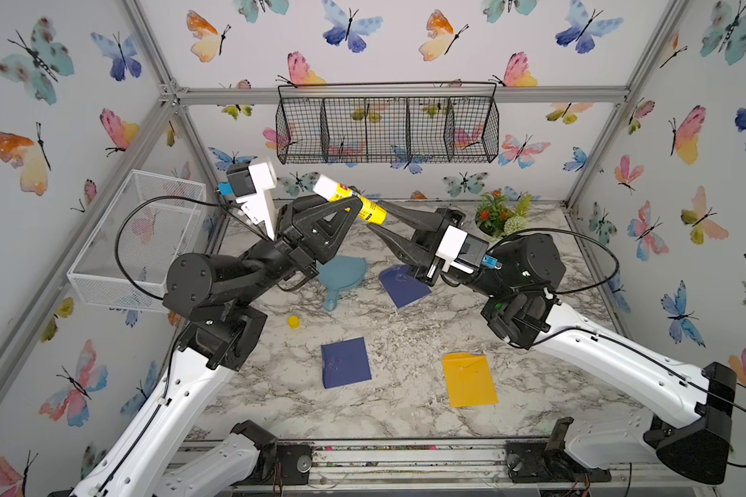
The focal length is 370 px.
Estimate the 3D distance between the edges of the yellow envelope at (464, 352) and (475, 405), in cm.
12.0
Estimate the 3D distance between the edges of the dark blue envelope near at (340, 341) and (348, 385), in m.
0.105
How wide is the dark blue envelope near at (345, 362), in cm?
11.3
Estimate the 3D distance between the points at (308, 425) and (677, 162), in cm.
100.4
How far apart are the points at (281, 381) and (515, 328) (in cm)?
60.7
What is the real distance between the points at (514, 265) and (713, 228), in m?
0.593
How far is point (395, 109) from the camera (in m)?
0.967
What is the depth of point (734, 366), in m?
0.691
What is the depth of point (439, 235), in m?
0.443
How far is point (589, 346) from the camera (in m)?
0.452
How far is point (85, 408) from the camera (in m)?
0.702
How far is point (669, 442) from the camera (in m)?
0.435
